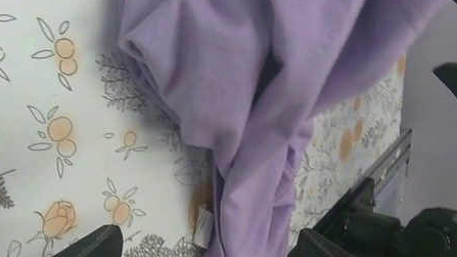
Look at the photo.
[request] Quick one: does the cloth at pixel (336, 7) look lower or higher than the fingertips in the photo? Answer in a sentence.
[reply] The cloth at pixel (336, 7) is higher in the photo.
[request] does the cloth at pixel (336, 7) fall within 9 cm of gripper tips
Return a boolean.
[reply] False
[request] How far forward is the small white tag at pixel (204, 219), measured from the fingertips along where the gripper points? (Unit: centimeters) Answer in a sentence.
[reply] The along-axis distance from the fingertips to the small white tag at pixel (204, 219) works out to 8.0 cm.
